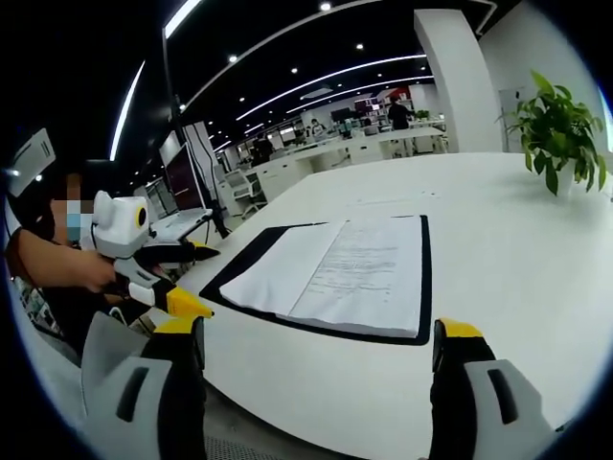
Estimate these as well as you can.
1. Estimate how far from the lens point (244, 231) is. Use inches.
28.1
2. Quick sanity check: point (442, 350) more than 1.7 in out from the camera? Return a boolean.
True
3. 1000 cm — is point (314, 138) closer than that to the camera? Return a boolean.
True
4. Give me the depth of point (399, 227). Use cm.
39.5
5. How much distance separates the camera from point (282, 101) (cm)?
512.6
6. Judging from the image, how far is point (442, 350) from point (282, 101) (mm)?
6620
